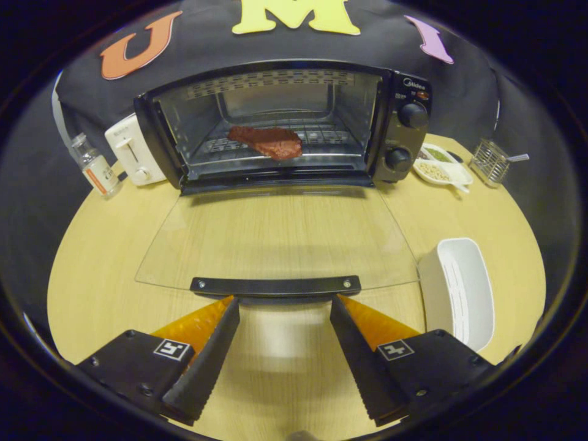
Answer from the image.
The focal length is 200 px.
Between the black toaster oven at (405, 131) and the white toaster at (133, 151), the one that comes first in depth is the black toaster oven.
Between the surface at (262, 277) and the surface at (367, 181), the one that comes first in depth is the surface at (262, 277).
Between the surface at (211, 117) and the surface at (327, 226), the one that comes first in depth is the surface at (327, 226).
Between the surface at (378, 234) and the surface at (357, 138), the one that comes first in depth is the surface at (378, 234).
The surface at (302, 188) appears at a camera distance of 27 cm.
The straight-line distance between the black toaster oven at (405, 131) and the white toaster at (133, 151) is 40 cm.
Straight-line distance, the surface at (211, 117) to the surface at (302, 188): 24 cm.
